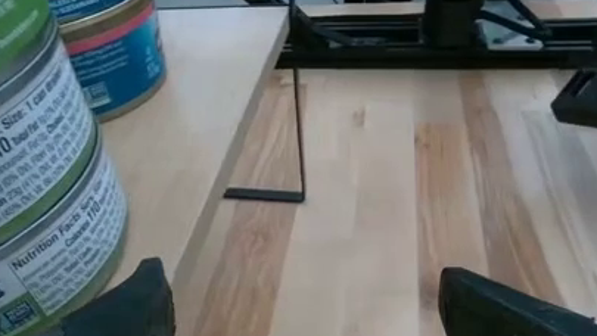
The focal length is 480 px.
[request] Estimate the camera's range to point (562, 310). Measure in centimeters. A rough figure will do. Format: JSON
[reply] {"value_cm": 8}
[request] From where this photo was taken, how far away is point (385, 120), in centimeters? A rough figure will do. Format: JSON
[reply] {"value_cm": 45}
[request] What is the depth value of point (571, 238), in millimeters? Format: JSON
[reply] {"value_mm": 324}
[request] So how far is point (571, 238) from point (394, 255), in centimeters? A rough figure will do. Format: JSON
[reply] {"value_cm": 12}
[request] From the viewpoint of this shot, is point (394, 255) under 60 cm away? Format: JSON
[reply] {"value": true}
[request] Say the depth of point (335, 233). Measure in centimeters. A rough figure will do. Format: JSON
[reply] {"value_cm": 34}
